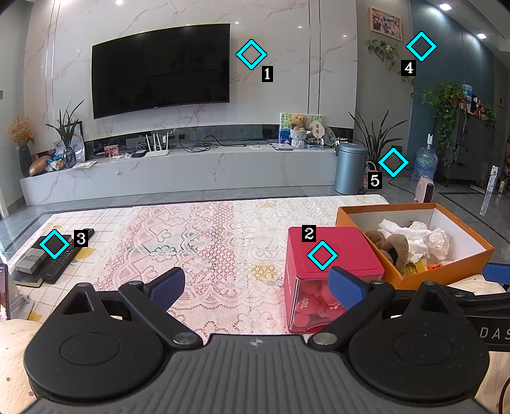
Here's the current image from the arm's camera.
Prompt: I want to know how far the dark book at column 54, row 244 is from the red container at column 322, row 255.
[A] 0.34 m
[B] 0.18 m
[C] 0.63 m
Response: C

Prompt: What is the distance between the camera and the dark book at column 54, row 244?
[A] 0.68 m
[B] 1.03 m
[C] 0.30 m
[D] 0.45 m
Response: D

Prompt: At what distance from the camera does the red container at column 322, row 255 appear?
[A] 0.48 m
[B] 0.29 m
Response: B

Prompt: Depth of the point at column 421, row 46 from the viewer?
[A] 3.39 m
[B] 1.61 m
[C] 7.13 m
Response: B

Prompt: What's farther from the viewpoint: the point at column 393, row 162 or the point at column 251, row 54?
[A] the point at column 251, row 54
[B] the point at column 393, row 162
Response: B

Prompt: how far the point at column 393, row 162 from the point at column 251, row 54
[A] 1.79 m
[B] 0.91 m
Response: A

